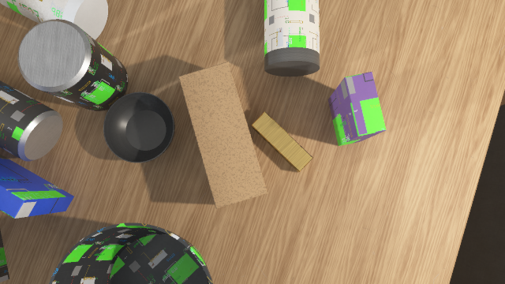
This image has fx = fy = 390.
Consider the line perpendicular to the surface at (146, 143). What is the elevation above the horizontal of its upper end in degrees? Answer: 90°
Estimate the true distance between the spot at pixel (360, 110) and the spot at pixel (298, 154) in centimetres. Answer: 10.2 centimetres
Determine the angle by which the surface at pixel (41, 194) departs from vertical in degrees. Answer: 0°
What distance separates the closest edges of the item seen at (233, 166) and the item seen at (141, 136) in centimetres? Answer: 2.4 centimetres
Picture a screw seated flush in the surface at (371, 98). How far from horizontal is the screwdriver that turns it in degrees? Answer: 90°
